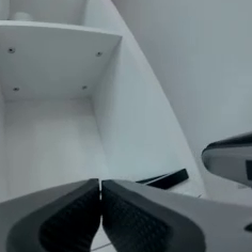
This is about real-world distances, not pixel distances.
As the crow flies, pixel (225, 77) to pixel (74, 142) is 51.8 cm.
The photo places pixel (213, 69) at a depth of 51.1 cm.
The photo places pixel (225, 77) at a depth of 48.4 cm.
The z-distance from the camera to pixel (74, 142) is 43.0 cm.
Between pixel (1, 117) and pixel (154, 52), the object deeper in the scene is pixel (154, 52).
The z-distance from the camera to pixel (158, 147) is 27.5 cm.
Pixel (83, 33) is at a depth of 27.2 cm.
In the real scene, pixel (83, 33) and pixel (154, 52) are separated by 54.3 cm, point to point.
